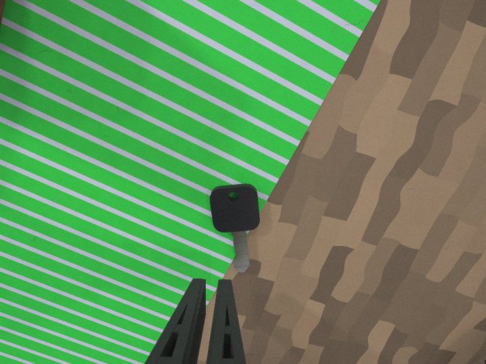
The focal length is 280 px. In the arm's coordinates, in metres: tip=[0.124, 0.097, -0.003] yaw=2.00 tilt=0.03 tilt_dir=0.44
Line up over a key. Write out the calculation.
Key: at (235, 217)
Going straight down, the gripper lands at: (216, 268)
Offset right in the image ≈ 0.008 m
Offset up in the image ≈ 0.026 m
Image right, in the arm's axes = (cos(yaw), sin(yaw)) = (cos(2.00), sin(2.00)) = (-0.416, 0.909)
Image up, in the arm's axes = (-sin(yaw), cos(yaw)) = (-0.909, -0.416)
Move = offset right * image right + offset up * image up = 0.008 * (-0.416, 0.909) + 0.026 * (-0.909, -0.416) = (-0.027, -0.004) m
Target = tip + move = (0.124, 0.097) + (-0.027, -0.004) = (0.097, 0.093) m
Length of the move = sqrt((-0.027)^2 + (-0.004)^2) = 0.027 m
Lined up to begin with (within 0.02 m)? 0.027 >= 0.02, so no
